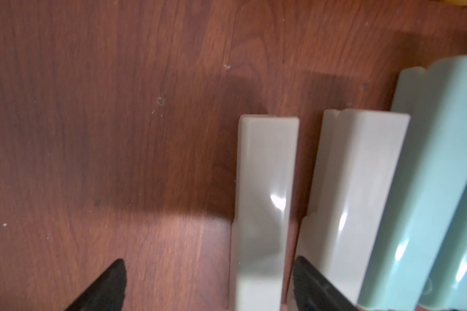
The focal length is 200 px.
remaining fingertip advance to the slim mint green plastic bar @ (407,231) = 1.6 centimetres.
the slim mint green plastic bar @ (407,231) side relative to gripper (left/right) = Right.
